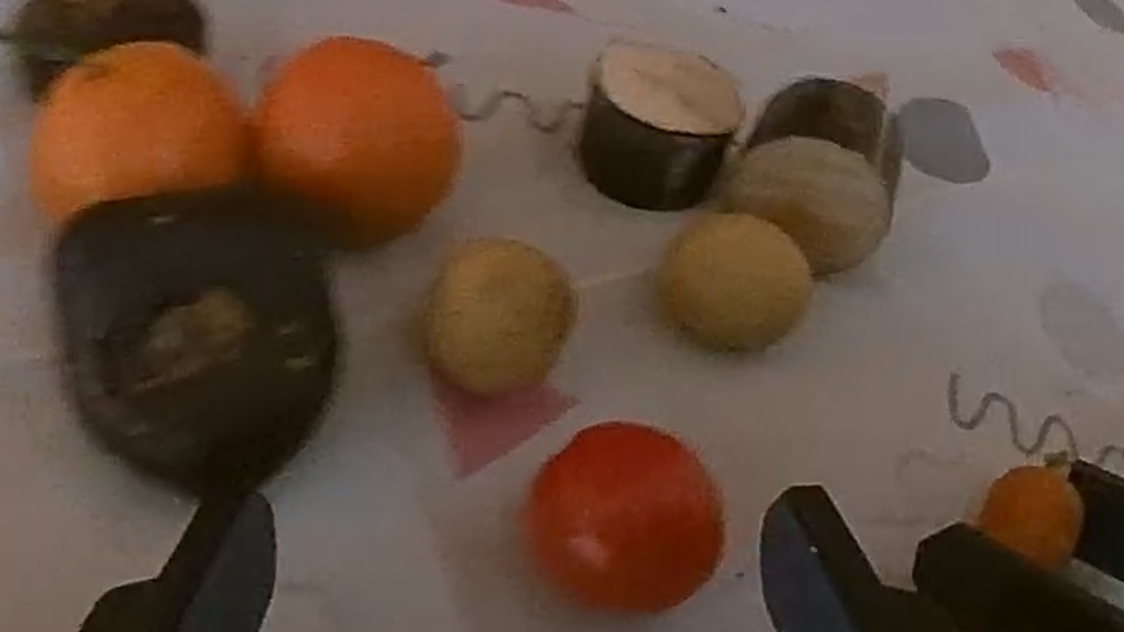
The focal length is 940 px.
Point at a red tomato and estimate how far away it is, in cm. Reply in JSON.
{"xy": [624, 537], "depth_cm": 13.3}
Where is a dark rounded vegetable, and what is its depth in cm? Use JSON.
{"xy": [195, 345], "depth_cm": 13.4}
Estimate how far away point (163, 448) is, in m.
0.131
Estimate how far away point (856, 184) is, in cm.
17.9
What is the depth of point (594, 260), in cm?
19.0
